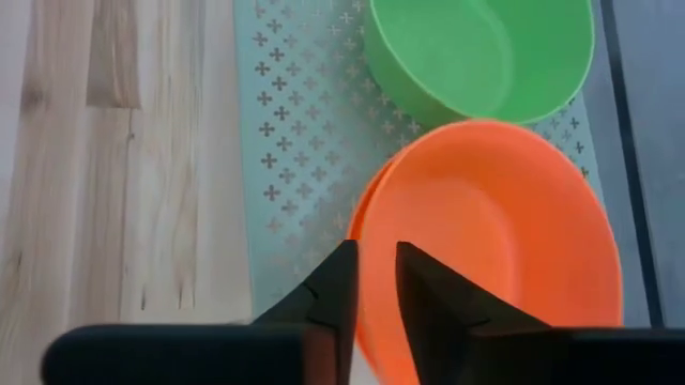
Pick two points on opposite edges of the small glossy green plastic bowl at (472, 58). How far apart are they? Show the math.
Actual size: about 10.0 cm
Opposite edges: (368, 63), (589, 63)
Size in pixels = 589 - 368 = 221 px
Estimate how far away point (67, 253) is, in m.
0.259
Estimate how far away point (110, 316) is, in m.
0.260
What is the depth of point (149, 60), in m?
0.294
